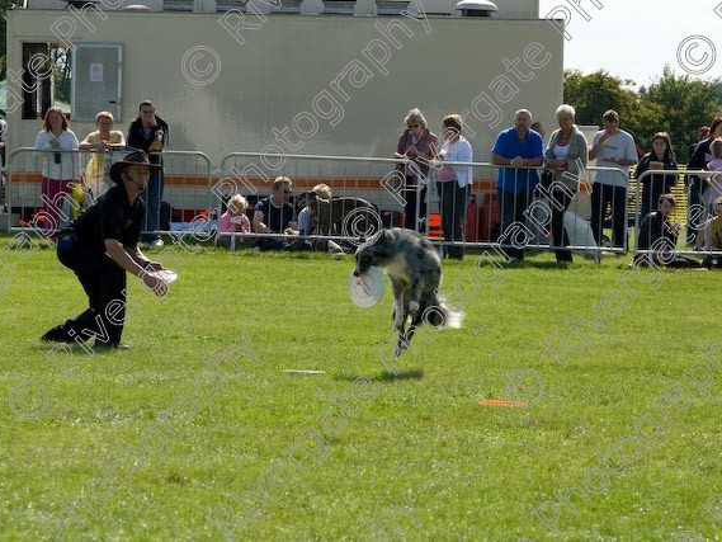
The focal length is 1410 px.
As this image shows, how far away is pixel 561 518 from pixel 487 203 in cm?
1381

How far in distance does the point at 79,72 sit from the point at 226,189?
387 cm

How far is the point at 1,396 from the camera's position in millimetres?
9504

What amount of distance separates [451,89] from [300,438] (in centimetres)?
1584

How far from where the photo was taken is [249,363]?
11456 millimetres

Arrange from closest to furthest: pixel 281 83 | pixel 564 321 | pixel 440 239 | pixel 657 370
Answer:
pixel 657 370, pixel 564 321, pixel 440 239, pixel 281 83

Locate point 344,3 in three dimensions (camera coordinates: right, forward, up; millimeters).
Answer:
(-281, 24036, 4567)

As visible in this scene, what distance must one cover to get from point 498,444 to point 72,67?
16.6m

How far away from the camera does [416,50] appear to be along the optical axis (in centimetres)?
2357

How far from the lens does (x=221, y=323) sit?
45.6ft

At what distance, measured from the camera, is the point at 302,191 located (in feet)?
73.0

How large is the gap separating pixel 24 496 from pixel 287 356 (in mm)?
5061

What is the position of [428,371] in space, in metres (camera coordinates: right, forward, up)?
(0.54, 11.36, -0.81)

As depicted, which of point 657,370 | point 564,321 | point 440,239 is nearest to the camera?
point 657,370

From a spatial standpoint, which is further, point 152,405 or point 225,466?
point 152,405

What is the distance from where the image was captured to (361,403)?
966cm

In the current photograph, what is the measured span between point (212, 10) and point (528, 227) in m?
7.35

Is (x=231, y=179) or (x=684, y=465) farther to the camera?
(x=231, y=179)

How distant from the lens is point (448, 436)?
28.5 ft

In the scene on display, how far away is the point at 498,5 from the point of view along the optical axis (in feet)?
79.6

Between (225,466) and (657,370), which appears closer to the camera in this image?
(225,466)

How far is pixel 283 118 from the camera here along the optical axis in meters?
23.8

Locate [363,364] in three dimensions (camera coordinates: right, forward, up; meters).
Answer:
(0.02, 11.61, -0.77)
